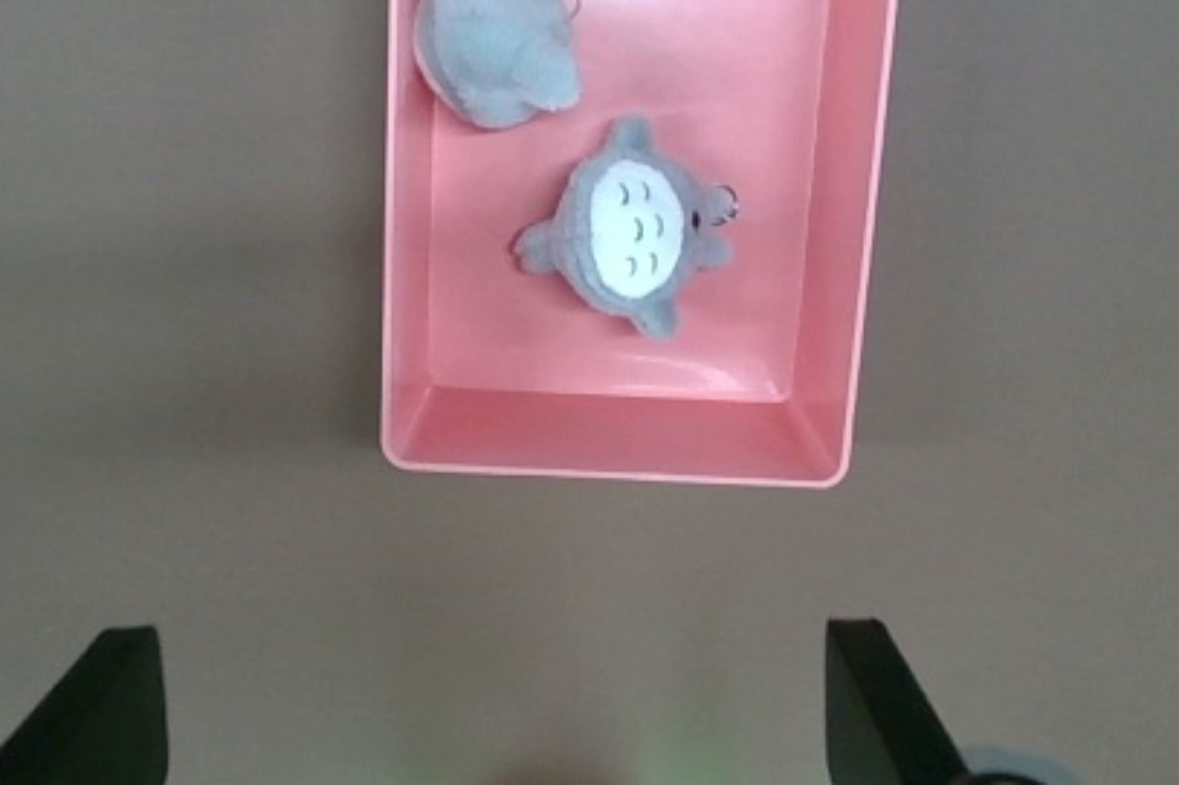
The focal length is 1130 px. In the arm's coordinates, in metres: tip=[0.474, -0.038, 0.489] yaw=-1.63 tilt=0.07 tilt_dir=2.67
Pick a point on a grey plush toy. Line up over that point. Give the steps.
Grey plush toy: at (630, 236)
Where the gripper would land: (564, 194)
Error right in the image ≈ 0.034 m
Error up in the image ≈ -0.019 m
Image right, in the arm's axes = (cos(yaw), sin(yaw)) = (cos(-1.63), sin(-1.63)) = (-0.059, -0.998)
Image up, in the arm's axes = (-sin(yaw), cos(yaw)) = (0.998, -0.059)
Move = error right · image right + error up · image up = 0.034 · (-0.059, -0.998) + (-0.019) · (0.998, -0.059) = (-0.021, -0.033) m
Goal = tip + move = (0.474, -0.038) + (-0.021, -0.033) = (0.453, -0.071) m
Length of the move = √((-0.021)² + (-0.033)²) = 0.039 m
Lined up already (within 0.02 m)? 0.039 ≥ 0.02, so no
